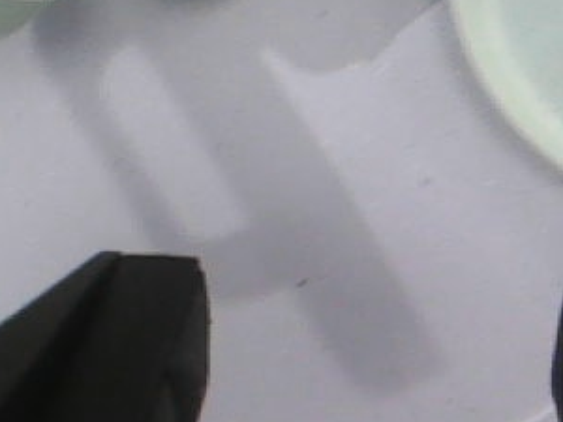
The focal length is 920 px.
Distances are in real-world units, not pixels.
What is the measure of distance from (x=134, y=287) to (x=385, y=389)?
0.244m

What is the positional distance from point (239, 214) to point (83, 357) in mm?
269

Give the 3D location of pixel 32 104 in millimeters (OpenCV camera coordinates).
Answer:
(-106, -47, 408)

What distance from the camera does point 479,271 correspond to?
32.6 centimetres

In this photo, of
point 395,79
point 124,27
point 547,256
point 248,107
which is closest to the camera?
point 547,256

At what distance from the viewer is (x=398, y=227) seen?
1.111ft

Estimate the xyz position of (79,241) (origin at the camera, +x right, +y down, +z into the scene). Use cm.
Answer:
(-8.2, 1.2, 39.6)

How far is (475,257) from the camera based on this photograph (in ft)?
1.070

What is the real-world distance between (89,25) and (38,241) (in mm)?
93

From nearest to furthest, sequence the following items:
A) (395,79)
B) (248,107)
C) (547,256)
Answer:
(547,256) < (395,79) < (248,107)

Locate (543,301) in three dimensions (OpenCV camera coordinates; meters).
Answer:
(0.091, 0.032, 0.317)

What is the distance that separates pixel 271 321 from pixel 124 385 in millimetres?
268

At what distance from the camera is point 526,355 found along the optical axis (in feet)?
1.047

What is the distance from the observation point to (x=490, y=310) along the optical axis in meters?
0.324

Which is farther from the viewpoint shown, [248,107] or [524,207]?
[248,107]

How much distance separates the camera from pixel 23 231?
0.407 meters

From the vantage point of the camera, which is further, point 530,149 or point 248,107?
point 248,107

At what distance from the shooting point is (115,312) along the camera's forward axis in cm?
10.5

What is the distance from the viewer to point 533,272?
1.043ft

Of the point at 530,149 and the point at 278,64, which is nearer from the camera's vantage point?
the point at 530,149

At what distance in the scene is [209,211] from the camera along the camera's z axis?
1.219 ft

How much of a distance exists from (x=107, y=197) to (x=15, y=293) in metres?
0.057
